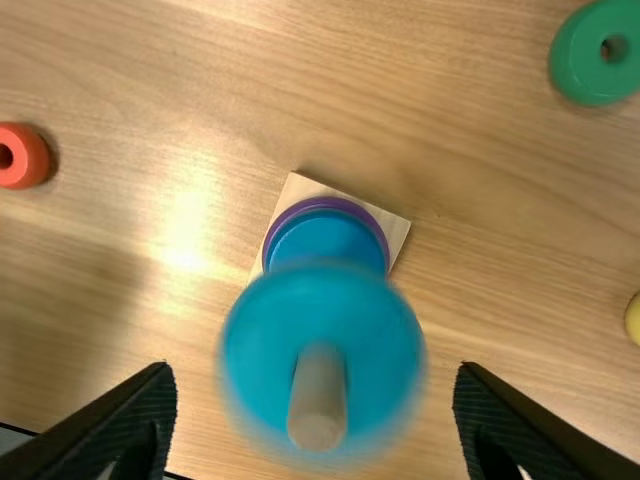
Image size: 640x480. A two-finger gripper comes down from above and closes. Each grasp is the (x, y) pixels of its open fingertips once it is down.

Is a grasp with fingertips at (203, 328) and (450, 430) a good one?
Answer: Yes

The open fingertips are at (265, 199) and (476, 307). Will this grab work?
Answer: No

